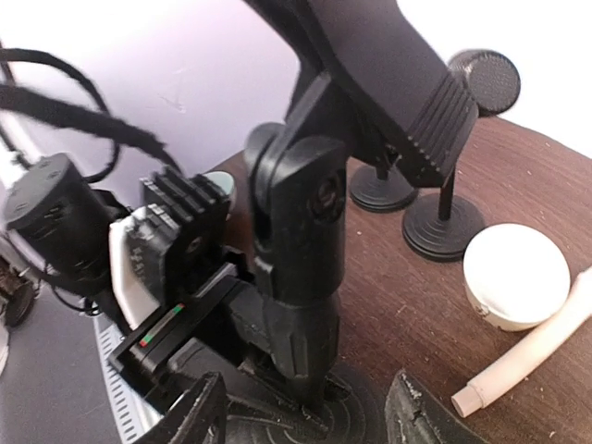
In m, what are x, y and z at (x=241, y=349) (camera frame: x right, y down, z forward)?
(-0.032, 0.071, 0.161)

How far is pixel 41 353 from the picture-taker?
396 mm

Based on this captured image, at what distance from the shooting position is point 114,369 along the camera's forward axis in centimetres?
12.0

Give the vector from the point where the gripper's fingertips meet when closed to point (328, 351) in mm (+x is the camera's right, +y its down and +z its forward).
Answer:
(7, -12, 3)

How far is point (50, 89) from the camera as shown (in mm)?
429

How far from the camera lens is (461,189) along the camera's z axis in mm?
430

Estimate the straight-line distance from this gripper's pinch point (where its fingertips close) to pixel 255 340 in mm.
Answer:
57

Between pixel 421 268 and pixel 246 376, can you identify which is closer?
pixel 246 376

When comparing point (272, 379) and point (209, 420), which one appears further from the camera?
point (272, 379)

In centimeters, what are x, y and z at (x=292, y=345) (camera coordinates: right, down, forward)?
(-0.2, 3.8, 9.0)

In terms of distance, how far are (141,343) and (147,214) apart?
0.251ft

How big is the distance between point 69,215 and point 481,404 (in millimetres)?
342

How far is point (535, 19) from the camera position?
1.198ft

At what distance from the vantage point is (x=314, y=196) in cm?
6.2

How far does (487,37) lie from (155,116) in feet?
2.285

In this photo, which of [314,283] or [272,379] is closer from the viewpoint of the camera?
[314,283]

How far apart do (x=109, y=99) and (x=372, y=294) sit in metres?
0.589

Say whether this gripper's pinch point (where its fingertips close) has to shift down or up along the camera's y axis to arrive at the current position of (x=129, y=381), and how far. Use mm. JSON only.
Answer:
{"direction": "down", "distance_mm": 23}

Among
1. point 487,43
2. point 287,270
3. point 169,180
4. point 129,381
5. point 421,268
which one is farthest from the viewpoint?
point 487,43

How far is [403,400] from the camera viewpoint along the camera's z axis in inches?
2.95

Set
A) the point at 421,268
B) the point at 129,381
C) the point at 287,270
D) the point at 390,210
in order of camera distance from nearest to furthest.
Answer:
the point at 287,270
the point at 129,381
the point at 421,268
the point at 390,210

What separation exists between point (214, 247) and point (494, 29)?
0.643 metres

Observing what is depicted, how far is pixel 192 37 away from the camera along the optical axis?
21.37 inches

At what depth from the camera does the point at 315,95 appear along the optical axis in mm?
59

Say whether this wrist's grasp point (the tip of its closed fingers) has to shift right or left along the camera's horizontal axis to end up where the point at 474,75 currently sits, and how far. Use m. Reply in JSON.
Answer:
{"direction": "right", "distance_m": 0.091}

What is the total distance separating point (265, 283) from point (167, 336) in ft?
0.285

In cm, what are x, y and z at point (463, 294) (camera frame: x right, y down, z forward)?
(18.6, 8.5, 31.9)
